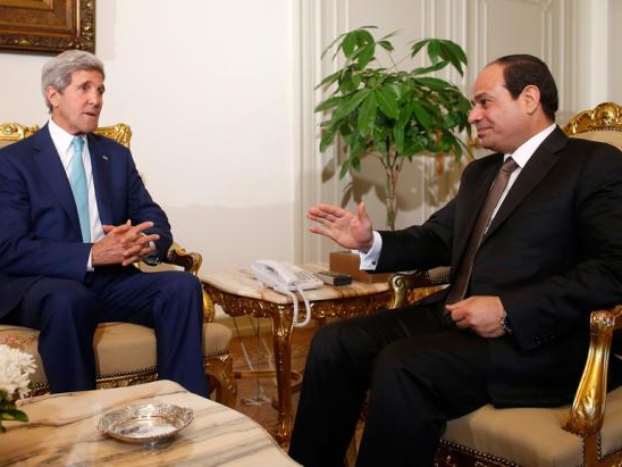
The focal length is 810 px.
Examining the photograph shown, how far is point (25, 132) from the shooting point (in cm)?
311

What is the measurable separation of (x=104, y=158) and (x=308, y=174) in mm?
1675

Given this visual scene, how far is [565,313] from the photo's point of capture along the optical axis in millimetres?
1934

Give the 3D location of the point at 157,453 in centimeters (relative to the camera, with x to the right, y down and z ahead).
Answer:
(-29, 42, 154)

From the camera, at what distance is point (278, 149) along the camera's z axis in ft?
14.7

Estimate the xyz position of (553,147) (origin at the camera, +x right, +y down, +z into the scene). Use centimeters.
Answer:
(67, -24, 223)

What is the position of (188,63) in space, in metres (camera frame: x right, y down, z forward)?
(-0.62, -0.87, 4.13)

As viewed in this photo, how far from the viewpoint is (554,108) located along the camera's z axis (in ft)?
7.59

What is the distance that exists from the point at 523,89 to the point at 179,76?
2259 millimetres

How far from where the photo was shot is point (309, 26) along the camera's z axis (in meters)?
4.47

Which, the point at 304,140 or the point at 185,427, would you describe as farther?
the point at 304,140

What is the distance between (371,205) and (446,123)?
1.03 meters

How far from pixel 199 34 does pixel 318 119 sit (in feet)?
2.70

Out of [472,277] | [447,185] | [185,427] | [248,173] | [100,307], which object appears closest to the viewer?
[185,427]

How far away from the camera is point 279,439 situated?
2.94 metres

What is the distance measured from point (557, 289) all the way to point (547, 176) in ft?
1.21

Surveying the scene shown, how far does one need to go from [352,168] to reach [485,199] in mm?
2383

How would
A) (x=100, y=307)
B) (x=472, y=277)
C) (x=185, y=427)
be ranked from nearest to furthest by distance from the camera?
(x=185, y=427)
(x=472, y=277)
(x=100, y=307)

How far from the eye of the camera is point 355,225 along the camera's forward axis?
2.34 m

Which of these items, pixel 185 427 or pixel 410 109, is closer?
pixel 185 427

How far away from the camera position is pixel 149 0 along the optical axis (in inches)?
157

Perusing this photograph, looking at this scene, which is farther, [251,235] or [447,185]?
[447,185]

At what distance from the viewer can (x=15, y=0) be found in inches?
139
